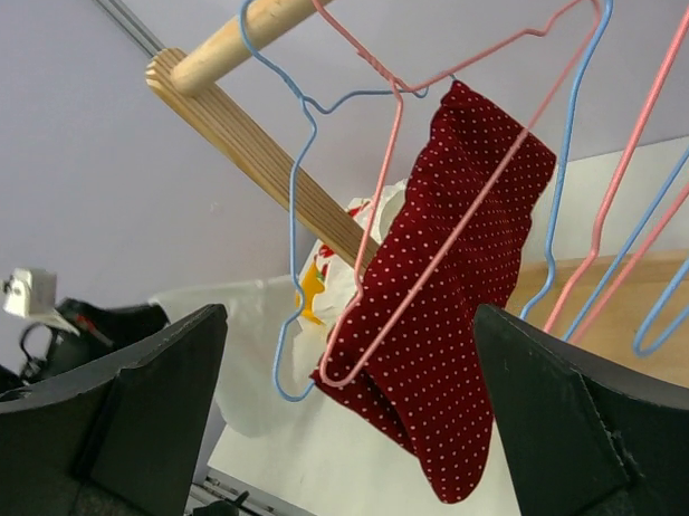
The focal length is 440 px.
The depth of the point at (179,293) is 0.562 m.
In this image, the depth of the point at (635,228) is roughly 0.641 m.
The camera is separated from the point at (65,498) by 0.069 m.
